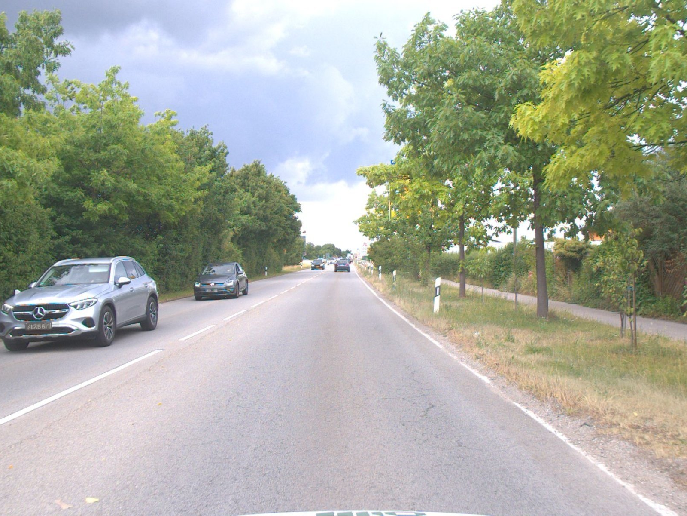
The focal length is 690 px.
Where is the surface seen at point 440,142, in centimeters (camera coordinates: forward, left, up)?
(1384, -194, 219)

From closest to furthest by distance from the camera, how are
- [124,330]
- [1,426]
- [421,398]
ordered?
[1,426] → [421,398] → [124,330]

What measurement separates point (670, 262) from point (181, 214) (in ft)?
66.2

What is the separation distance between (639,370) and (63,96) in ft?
80.8

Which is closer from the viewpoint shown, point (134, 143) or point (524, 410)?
point (524, 410)

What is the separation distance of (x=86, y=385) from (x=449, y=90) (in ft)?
30.7

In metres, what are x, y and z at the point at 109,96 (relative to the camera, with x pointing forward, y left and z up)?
(28.53, 9.68, 6.38)

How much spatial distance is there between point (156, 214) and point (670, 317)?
2434 cm

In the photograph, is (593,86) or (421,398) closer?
(593,86)

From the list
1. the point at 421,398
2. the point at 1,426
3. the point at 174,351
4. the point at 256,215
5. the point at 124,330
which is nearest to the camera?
the point at 1,426

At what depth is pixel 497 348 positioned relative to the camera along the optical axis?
418 inches

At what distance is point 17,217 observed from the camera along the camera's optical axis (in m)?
19.3

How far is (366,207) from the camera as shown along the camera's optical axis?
57.8m

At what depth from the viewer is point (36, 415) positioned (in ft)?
21.7

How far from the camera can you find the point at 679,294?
805 inches

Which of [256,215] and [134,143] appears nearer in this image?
[134,143]

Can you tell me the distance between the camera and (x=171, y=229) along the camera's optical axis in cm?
3166

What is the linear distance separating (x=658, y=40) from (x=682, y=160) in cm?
386

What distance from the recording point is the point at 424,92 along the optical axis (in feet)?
49.5

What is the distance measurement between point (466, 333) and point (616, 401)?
615cm

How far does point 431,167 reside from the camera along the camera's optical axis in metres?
15.9

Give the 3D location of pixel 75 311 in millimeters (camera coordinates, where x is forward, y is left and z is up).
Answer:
(12513, 4853, -924)

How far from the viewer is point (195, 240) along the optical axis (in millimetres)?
37999
